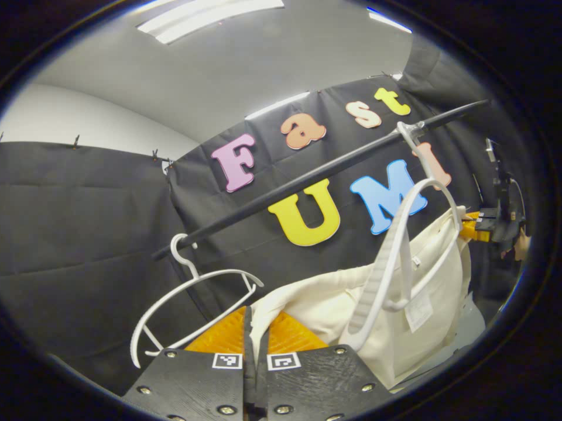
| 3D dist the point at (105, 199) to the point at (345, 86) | 1543 millimetres |
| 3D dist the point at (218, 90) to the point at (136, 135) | 1118 millimetres |
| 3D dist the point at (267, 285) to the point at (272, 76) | 2382 millimetres |
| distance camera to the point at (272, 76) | 1692 millimetres |
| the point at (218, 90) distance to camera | 1695 millimetres |
